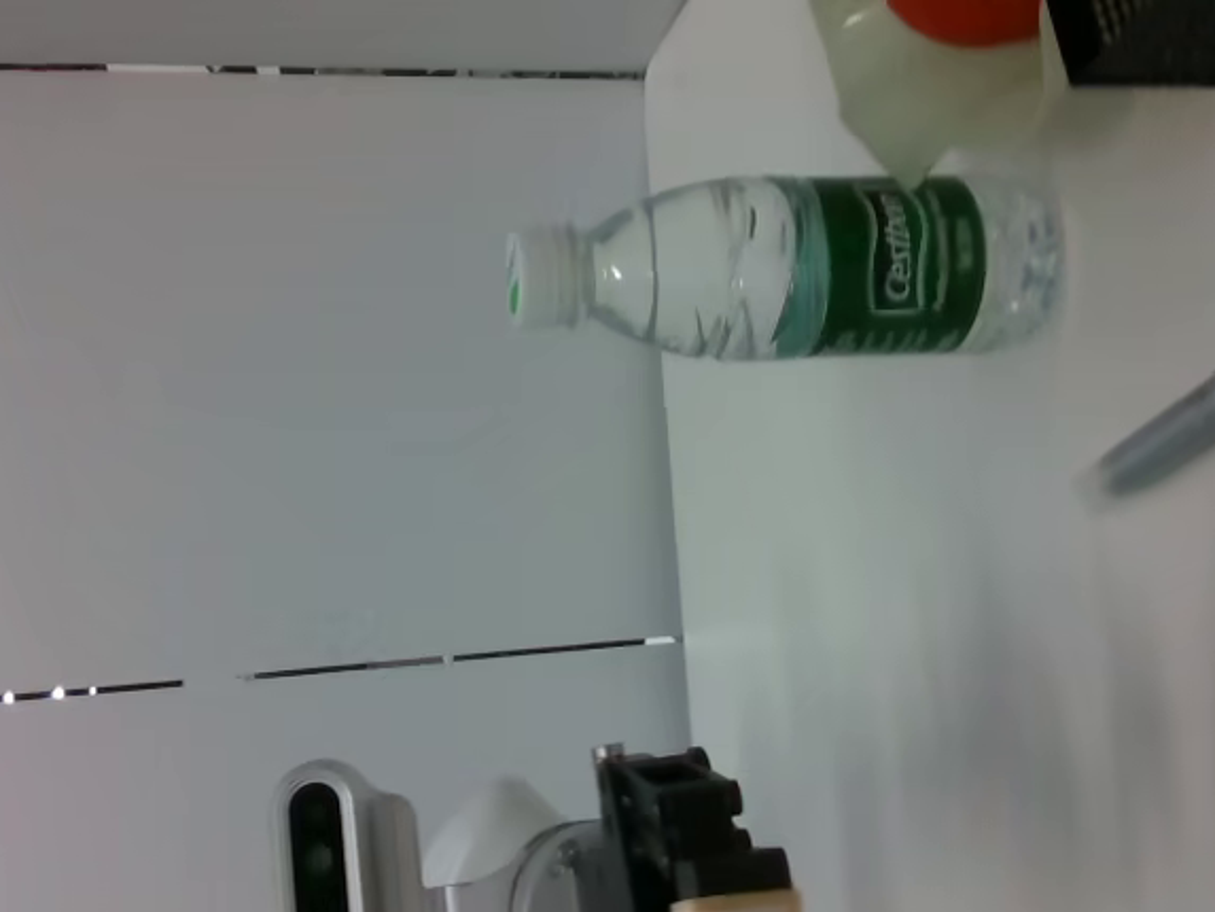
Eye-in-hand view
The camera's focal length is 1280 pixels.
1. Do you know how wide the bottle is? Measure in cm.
5.6 cm
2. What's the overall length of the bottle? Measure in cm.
17.8 cm
